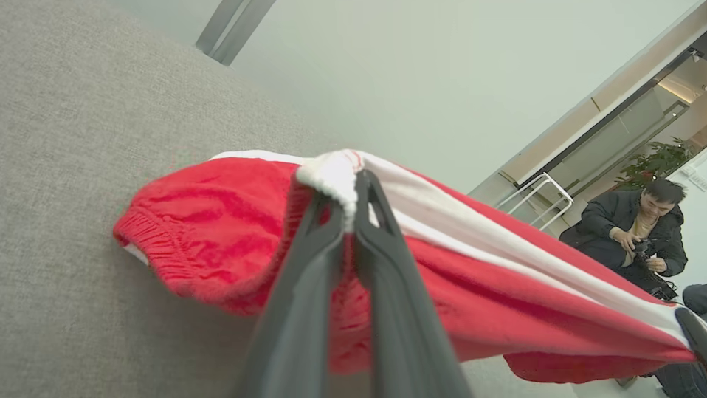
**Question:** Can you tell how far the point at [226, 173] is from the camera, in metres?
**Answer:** 0.24

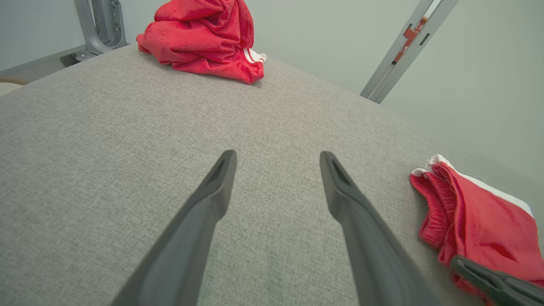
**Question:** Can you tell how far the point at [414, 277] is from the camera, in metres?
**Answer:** 0.05

